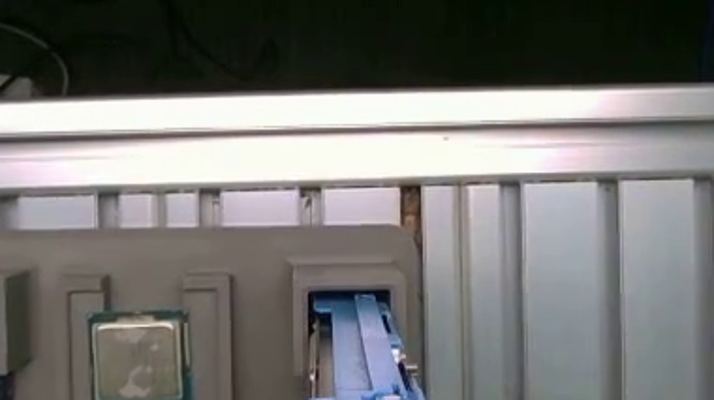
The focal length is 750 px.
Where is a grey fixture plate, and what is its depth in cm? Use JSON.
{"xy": [237, 269], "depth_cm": 28.8}
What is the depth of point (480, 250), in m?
0.299
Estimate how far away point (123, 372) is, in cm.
27.4
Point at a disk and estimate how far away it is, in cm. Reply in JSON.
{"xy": [356, 361], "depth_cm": 18.6}
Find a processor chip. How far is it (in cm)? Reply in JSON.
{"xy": [139, 361], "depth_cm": 27.5}
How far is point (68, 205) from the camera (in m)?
0.293
